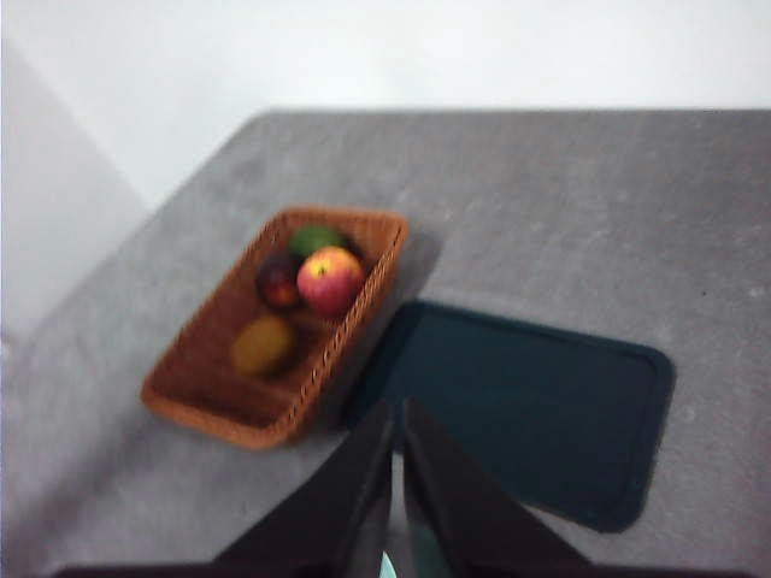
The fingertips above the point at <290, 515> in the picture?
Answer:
Yes.
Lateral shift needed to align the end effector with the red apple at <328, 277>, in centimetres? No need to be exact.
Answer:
It's 7 centimetres to the left.
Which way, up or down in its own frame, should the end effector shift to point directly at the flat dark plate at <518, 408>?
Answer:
Move the gripper down.
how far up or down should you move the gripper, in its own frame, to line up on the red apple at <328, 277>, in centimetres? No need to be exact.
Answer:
Move the gripper 12 centimetres down.
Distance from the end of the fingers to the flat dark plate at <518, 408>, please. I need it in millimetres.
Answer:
approx 372 millimetres
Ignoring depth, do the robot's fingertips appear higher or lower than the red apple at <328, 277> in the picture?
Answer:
The robot's fingertips are lower in the picture.
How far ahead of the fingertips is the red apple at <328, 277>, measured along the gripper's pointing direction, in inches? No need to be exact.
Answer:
Close to 16 inches.
